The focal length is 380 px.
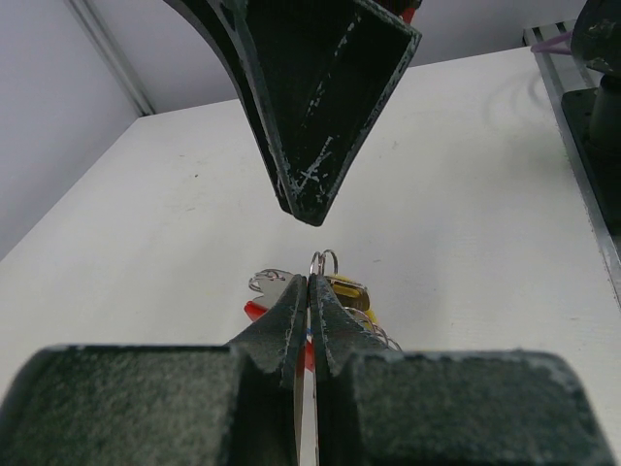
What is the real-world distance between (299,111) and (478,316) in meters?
0.212

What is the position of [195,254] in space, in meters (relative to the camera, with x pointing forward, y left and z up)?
(0.415, 0.126, -0.020)

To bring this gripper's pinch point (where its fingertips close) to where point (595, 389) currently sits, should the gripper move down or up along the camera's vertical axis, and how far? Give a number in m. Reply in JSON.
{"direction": "down", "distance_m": 0.072}

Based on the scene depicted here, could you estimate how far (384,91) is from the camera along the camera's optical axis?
0.140 meters

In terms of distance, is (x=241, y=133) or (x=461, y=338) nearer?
(x=461, y=338)

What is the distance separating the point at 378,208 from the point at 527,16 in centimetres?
41.1

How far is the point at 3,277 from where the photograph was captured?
0.496 meters

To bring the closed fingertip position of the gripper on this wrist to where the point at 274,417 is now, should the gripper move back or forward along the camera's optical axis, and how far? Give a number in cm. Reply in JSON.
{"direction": "back", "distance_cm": 9.5}

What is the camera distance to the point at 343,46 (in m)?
0.134

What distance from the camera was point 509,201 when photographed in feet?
1.113

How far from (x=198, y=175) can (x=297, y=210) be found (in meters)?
0.419

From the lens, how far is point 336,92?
5.47 inches

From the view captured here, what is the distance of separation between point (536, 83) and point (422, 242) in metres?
0.281

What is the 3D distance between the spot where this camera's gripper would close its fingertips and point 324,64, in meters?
0.081

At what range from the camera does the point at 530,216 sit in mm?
322

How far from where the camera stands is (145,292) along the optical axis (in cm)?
39.6

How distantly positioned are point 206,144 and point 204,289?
0.987ft

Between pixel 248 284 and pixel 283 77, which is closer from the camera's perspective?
pixel 283 77

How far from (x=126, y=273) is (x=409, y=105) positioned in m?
0.407

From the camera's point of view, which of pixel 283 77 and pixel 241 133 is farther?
pixel 241 133

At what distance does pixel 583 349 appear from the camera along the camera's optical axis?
23.9 centimetres

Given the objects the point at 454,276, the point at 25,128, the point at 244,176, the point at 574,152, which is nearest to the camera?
the point at 454,276

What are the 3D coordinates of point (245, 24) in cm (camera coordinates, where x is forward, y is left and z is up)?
(12.5, 2.1, 7.0)

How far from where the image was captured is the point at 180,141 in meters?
0.631

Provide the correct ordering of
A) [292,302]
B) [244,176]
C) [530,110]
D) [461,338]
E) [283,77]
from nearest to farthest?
[292,302] < [283,77] < [461,338] < [530,110] < [244,176]

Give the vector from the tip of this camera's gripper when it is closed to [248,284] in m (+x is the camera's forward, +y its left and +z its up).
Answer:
(0.209, 0.058, -0.027)

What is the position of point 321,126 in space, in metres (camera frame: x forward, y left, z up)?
(0.142, -0.004, 0.041)
